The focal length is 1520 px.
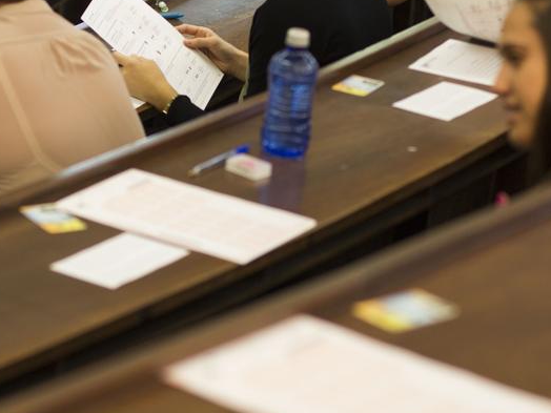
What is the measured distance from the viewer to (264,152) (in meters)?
2.74

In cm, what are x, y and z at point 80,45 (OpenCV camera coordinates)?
(-35, -29, 272)

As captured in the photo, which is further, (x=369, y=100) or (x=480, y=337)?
(x=369, y=100)

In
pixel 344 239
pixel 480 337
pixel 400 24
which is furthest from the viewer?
pixel 400 24

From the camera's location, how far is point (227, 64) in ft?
12.1

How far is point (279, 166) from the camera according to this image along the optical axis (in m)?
2.69

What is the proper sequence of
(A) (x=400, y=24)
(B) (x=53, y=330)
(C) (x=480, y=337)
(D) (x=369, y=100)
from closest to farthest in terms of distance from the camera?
(C) (x=480, y=337), (B) (x=53, y=330), (D) (x=369, y=100), (A) (x=400, y=24)

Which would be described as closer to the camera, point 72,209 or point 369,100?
point 72,209

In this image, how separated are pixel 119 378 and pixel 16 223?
0.83 meters

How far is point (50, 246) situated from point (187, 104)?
100 cm

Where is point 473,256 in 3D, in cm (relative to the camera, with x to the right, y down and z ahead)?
(26, 7, 198)

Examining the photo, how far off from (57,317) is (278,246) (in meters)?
0.41

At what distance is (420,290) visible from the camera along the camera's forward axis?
1.88m

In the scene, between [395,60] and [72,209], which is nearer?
[72,209]

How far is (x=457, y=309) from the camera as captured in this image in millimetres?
1833

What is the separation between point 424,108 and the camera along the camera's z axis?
9.97 feet

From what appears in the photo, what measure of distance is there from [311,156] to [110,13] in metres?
0.87

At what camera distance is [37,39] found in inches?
105

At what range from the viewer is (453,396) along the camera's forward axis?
1.63 meters

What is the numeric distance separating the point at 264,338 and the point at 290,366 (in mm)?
65

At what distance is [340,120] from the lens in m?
2.95

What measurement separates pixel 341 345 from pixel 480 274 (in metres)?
0.29

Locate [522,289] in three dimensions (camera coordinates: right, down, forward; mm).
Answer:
(304, 102, 1886)
